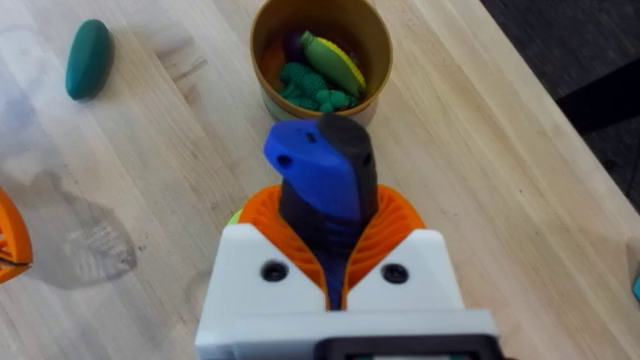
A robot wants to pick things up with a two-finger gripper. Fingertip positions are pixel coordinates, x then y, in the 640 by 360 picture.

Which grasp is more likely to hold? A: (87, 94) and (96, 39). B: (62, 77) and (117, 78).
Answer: B

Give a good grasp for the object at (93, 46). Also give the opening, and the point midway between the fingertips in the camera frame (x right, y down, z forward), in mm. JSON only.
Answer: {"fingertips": [[47, 69], [136, 54]], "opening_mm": 89, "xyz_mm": [-251, -123, 396]}

